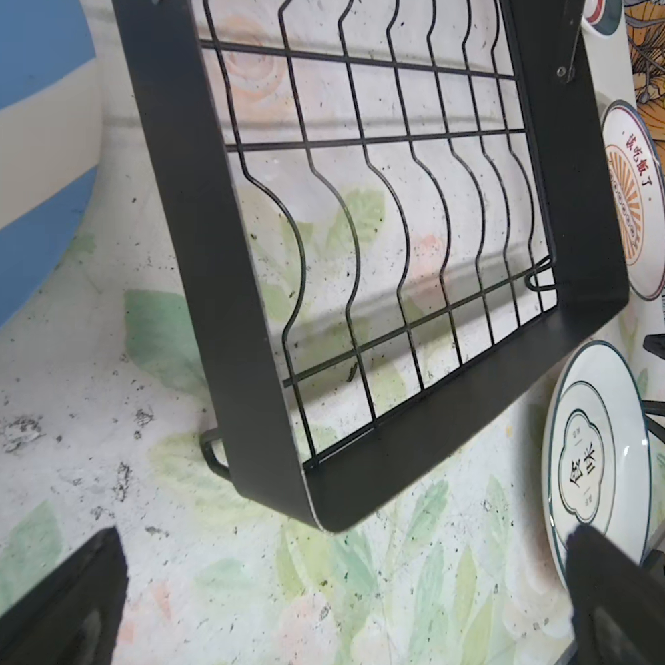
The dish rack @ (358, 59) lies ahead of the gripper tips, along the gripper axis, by 20.4 centimetres.
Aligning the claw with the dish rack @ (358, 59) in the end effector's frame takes 0.8 centimetres right and 8.7 centimetres up.
